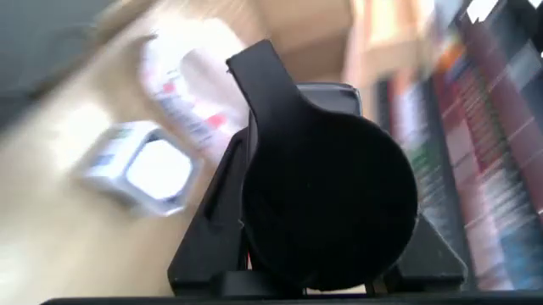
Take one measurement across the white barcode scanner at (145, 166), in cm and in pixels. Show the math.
Real size ≈ 12.2 cm
Edge pixels: (107, 143), (187, 192)
Apparent size = √((187 − 107)² + (192 − 143)²) = 94 px
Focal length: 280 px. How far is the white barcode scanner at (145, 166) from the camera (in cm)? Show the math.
Distance from the camera = focal length × real size ÷ apparent size = 280 × 12.2 ÷ 94 = 36.3 cm
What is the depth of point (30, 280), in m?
0.290
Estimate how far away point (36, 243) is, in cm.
29.7
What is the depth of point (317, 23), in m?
0.815
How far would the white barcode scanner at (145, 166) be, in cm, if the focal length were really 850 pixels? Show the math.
Distance from the camera = focal length × real size ÷ apparent size = 850 × 12.2 ÷ 94 = 110.3 cm
